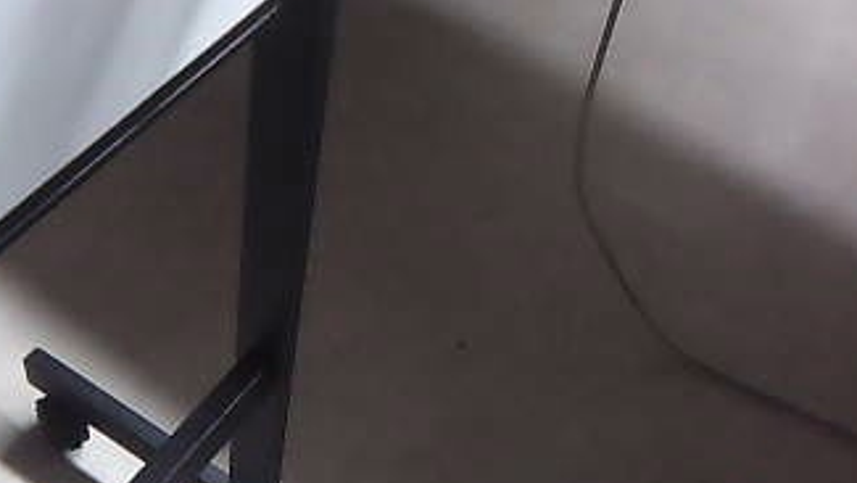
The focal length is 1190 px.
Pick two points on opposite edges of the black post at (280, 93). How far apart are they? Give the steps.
True size ≈ 4.3 cm
Edge pixels: (250, 90), (326, 100)
Size in pixels = √((326 − 250)² + (100 − 90)²) = 77 px
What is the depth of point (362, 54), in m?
1.59
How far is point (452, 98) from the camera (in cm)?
155.2
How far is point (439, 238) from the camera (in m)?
1.41
